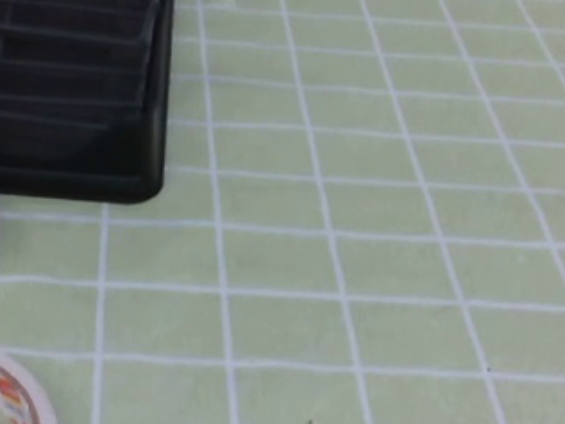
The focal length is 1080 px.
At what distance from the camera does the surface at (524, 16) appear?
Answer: 660 millimetres
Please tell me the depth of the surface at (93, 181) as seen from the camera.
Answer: 454 millimetres
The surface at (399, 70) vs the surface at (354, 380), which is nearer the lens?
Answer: the surface at (354, 380)
